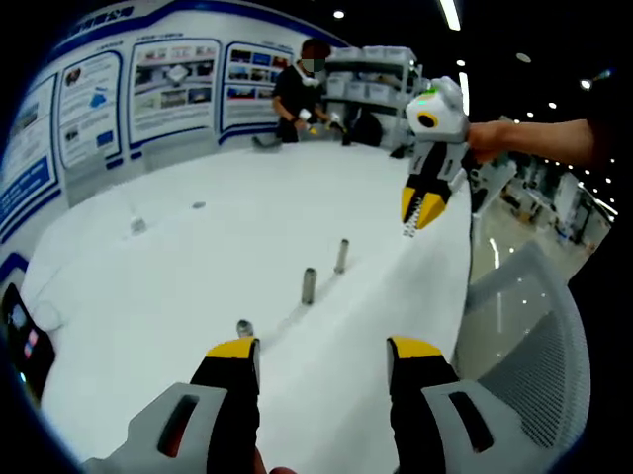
(1) Tell me whether the surface at (356, 376) is closer to the camera than the surface at (312, 140). Return a boolean.
Solution: true
(2) how far is it the surface at (286, 197) to the surface at (356, 376)
(in mm)
Solution: The 3D distance between the surface at (286, 197) and the surface at (356, 376) comes to 457mm.
(3) Could you check which is nearer to the camera, the surface at (188, 334) or the surface at (286, 197)?
Solution: The surface at (188, 334) and the surface at (286, 197) differ in depth, and the closer of them is the surface at (188, 334).
(4) What's the z-distance of the surface at (449, 154) from the camera (mm)?
Solution: The distance between the camera and the surface at (449, 154) comes out to 214mm.
(5) Is the distance from the camera to the surface at (265, 299) greater than the distance to the surface at (238, 348)? Return a boolean.
Solution: true
(6) How far do you reckon the surface at (312, 140) is from the surface at (449, 154) (mm)?
Solution: A straight line from the surface at (312, 140) to the surface at (449, 154) would be 1485mm long.
